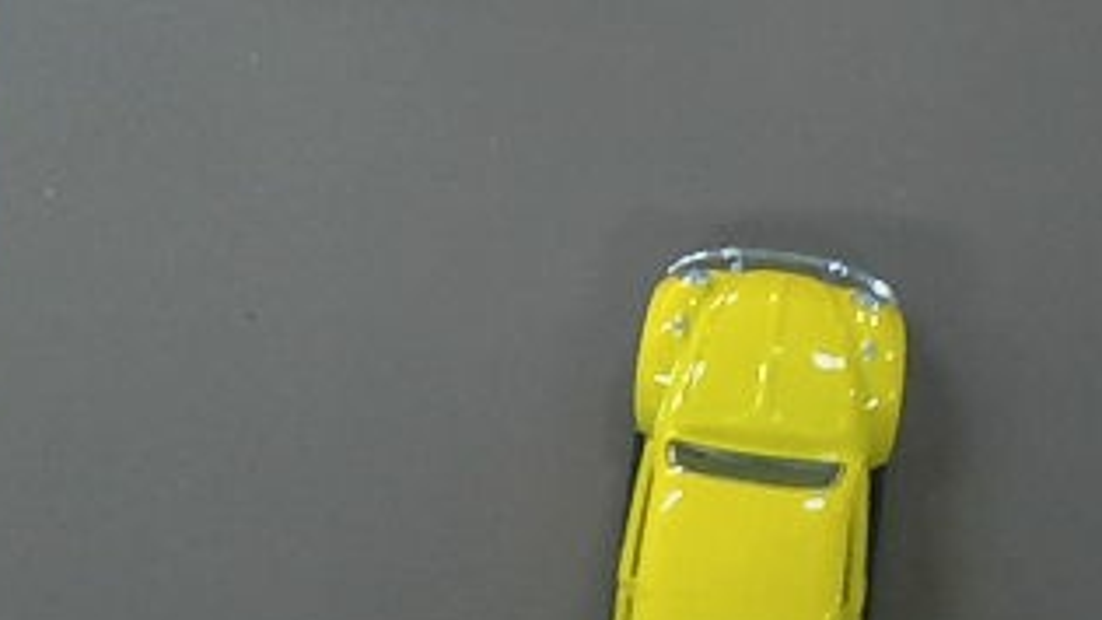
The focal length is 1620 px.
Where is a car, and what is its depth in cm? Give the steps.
Pixel: (774, 355)
Endpoints: (621, 558), (864, 589)
Span in the image = √((864 − 621)² + (589 − 558)²) = 245 px
Physical span ≈ 4.2 cm
Depth = focal length × physical span / span in the image = 1620 × 4.2 / 245 = 27.8 cm
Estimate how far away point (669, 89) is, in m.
0.32
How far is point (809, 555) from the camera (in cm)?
27.1
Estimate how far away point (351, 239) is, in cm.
31.2
